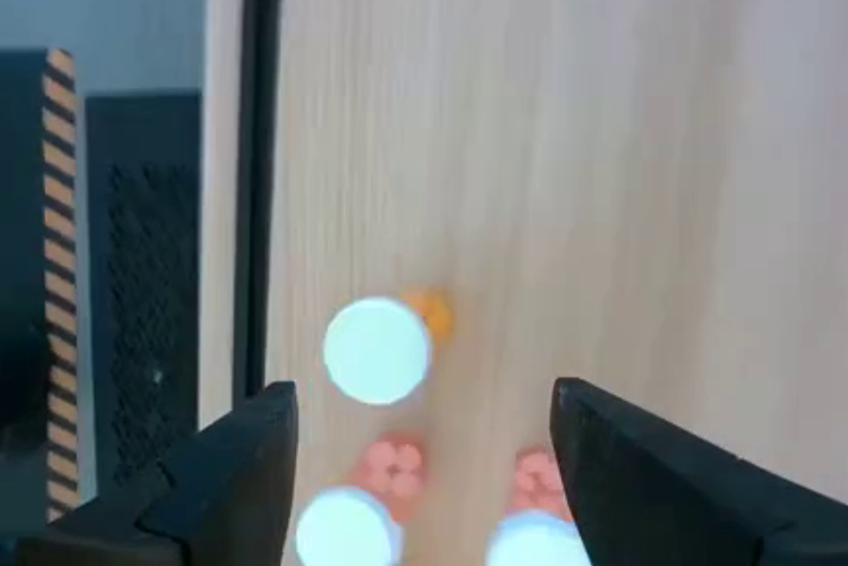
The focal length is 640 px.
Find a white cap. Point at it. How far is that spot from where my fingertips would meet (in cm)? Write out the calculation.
Where the fingertips would meet: pixel (424, 410), depth: about 11.0 cm
White cap: pixel (379, 342), depth: about 16.0 cm
Ahead = object depth - fingertip depth = 16.0 - 11.0 = 5.0 cm
Right of the fingertips: about -0.6 cm
Down from the fingertips: about -0.8 cm
Total distance = sqrt(ahead^2 + right^2 + down^2) = sqrt(5.0^2 + (-0.6)^2 + (-0.8)^2) = 5.1 cm
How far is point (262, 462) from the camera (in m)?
0.081
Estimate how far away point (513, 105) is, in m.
0.201
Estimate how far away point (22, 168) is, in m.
1.247
